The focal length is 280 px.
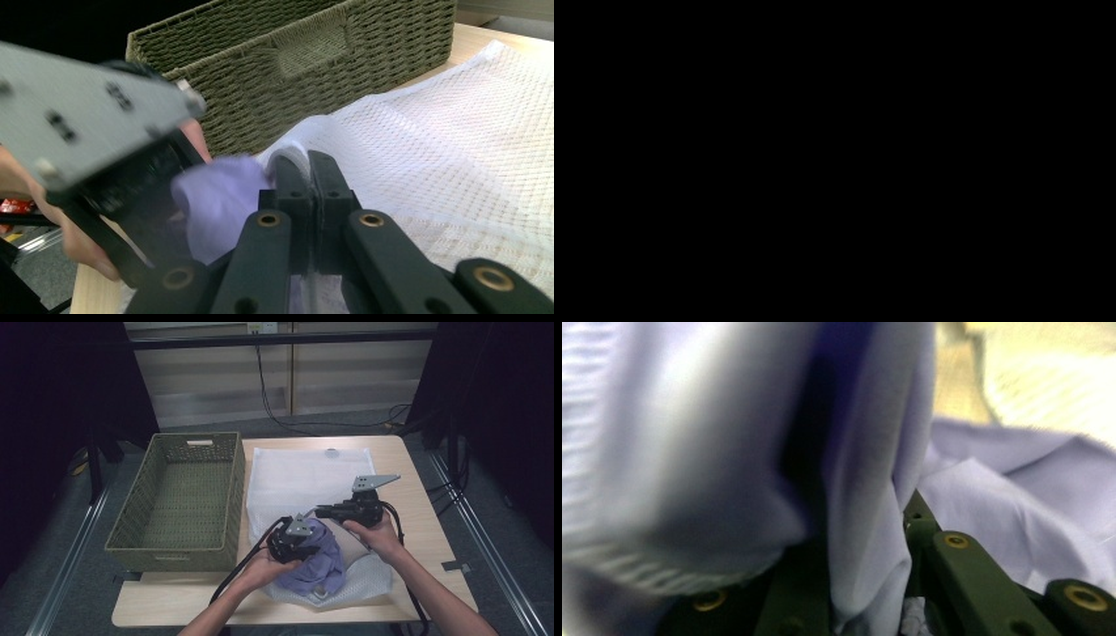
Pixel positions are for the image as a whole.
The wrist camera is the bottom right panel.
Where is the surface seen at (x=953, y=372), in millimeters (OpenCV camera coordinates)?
(88, -83, 218)

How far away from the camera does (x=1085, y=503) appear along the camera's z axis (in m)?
0.167

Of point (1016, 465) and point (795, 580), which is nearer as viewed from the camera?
point (795, 580)

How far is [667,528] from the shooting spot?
0.061m

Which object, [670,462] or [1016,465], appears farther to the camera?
[1016,465]

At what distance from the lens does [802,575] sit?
0.064 metres

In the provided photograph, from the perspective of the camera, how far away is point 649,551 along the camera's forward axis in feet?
0.208

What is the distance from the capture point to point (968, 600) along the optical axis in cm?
5.4

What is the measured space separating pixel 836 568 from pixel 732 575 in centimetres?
2.6

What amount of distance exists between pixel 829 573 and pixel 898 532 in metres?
0.021

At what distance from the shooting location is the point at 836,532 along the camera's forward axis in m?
0.069

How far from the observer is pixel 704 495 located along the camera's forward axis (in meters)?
0.061

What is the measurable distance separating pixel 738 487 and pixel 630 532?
25mm

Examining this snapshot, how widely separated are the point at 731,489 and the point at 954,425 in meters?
0.165

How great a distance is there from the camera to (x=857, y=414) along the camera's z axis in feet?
0.213

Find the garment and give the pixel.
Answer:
(1019, 504)

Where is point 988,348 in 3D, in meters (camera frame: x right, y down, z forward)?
(0.121, -0.106, 0.228)
